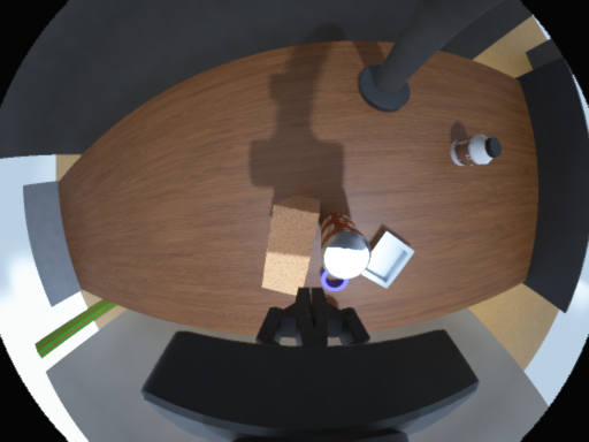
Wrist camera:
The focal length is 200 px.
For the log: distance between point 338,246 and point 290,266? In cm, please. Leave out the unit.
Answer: 5.1
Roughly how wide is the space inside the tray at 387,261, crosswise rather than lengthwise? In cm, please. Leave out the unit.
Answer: 5.1
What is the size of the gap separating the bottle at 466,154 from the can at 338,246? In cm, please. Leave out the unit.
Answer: 23.0
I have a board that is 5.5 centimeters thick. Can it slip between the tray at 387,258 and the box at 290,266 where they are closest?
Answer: Yep.
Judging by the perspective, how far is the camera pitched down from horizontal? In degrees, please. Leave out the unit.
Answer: 77
